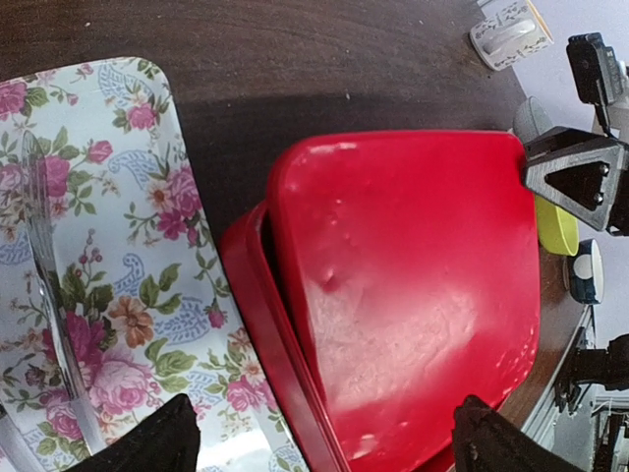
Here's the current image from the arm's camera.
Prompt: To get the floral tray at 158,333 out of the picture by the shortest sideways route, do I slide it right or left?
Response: Left

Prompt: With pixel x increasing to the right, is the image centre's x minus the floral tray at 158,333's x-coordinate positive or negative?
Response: Positive

